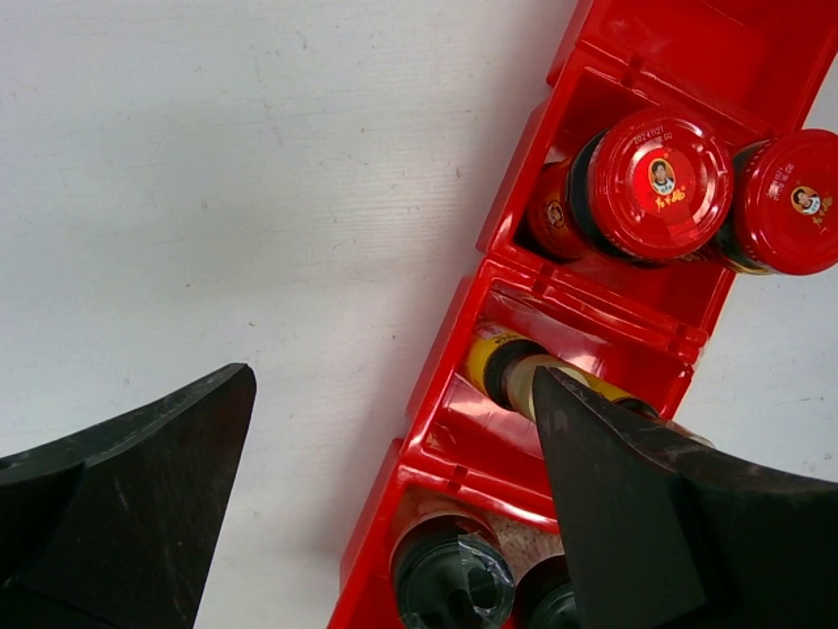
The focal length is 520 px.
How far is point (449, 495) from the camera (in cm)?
28.8
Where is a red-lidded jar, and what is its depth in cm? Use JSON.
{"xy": [781, 226], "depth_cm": 22.8}
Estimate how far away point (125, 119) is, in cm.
31.7
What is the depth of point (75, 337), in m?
0.327
